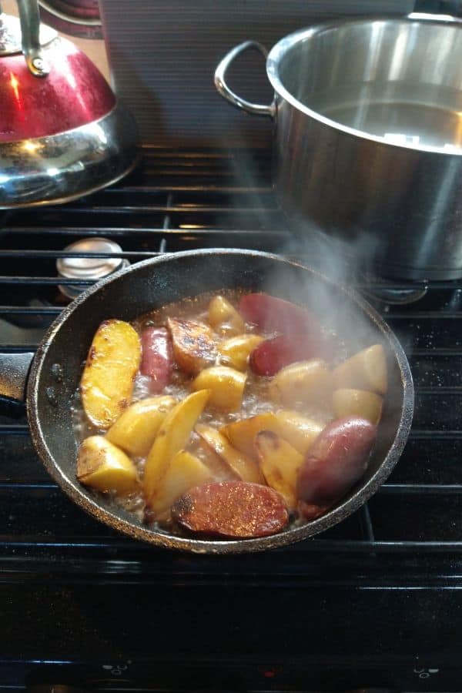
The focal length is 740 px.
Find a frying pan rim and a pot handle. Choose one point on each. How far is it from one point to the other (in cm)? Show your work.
Frying pan rim: at (220, 544), depth ≈ 36.6 cm
Pot handle: at (229, 92), depth ≈ 54.4 cm
Gap across the image ≈ 28.4 cm
Depth gap = 54.4 - 36.6 = 17.8 cm
Distance = sqrt(gap across the image^2 + depth gap^2) = sqrt(28.4^2 + 17.8^2) = 33.5 cm
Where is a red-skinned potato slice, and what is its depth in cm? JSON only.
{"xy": [232, 510], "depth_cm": 39.3}
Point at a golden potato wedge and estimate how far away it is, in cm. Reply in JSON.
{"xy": [172, 439], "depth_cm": 43.0}
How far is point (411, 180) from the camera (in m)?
0.470
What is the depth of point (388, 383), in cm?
44.9
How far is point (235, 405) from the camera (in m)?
0.466
